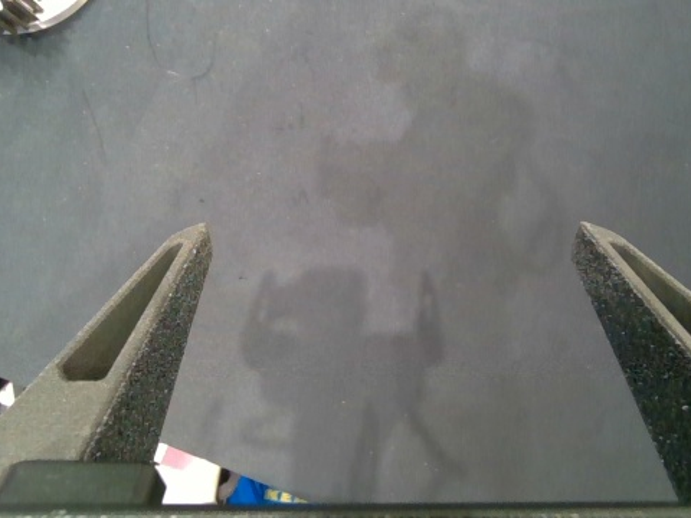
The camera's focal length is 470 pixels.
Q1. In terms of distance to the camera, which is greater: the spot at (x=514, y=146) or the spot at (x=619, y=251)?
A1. The spot at (x=514, y=146).

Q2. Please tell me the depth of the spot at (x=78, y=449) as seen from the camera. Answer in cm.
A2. About 6.5 cm.

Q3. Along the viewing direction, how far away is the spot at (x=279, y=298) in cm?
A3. About 31.2 cm.

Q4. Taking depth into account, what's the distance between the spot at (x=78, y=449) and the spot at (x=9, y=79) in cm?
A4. About 33.2 cm.

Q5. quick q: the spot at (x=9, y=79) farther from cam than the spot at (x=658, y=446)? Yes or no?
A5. Yes.

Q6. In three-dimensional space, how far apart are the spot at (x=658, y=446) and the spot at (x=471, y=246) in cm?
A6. About 23.3 cm.

